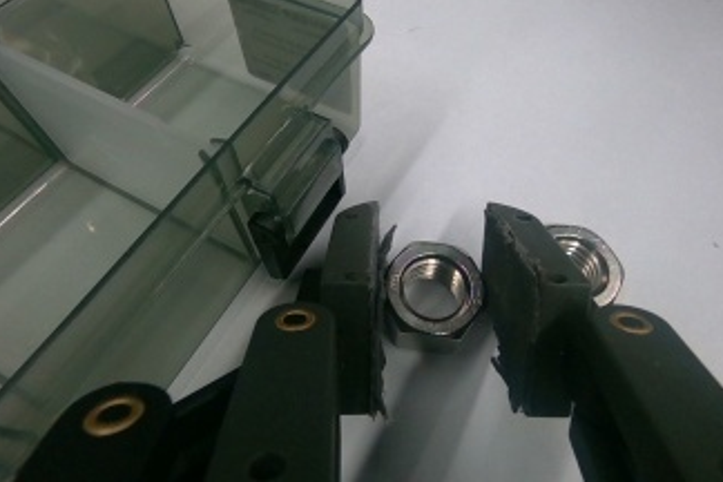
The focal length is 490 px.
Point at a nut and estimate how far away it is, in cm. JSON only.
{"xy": [434, 280], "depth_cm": 9.9}
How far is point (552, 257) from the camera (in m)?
0.075
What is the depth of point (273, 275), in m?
0.105
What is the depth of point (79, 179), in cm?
12.4
